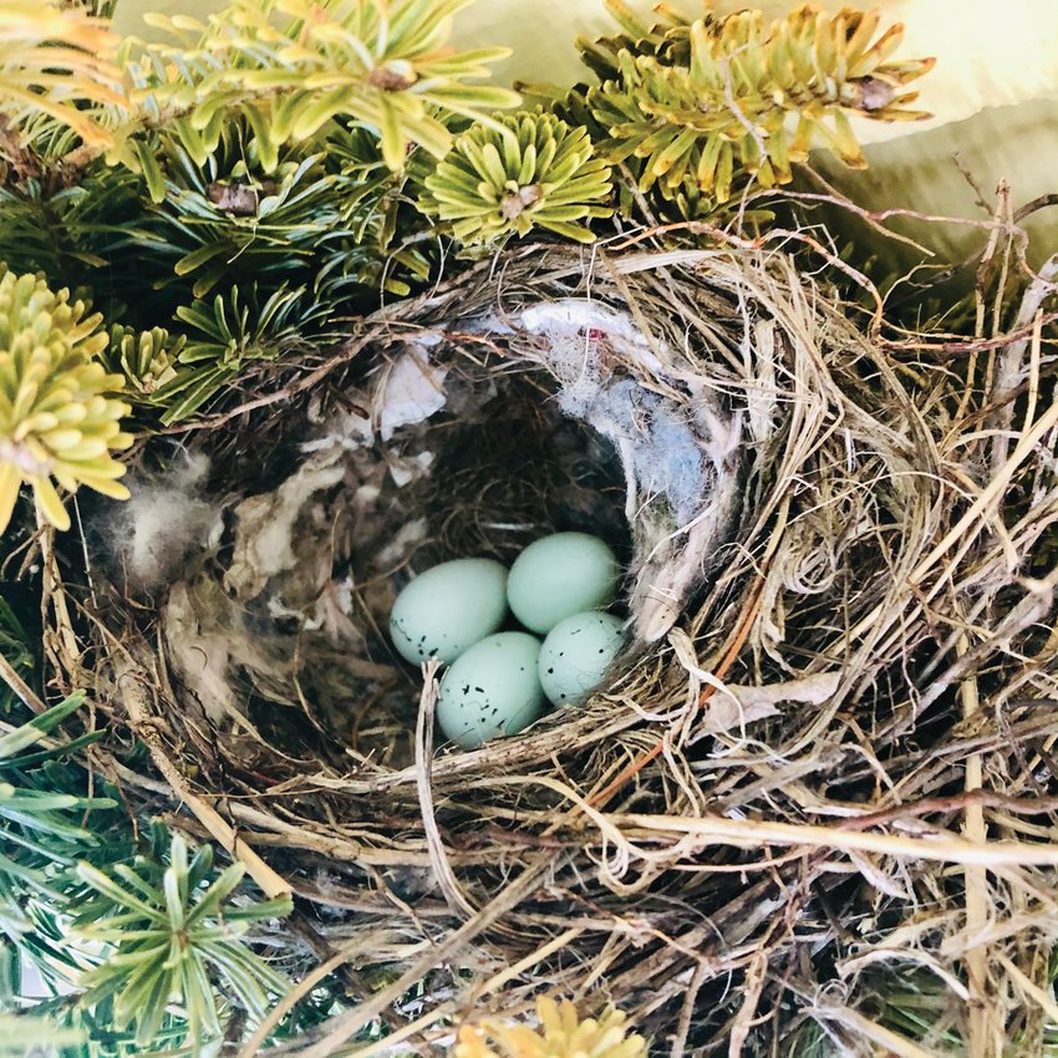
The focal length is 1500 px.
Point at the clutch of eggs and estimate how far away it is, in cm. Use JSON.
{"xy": [512, 657], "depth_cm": 19.9}
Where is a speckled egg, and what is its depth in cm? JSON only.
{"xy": [448, 610], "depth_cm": 20.7}
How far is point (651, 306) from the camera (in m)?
0.182
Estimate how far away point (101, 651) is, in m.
0.179
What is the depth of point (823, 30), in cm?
15.3
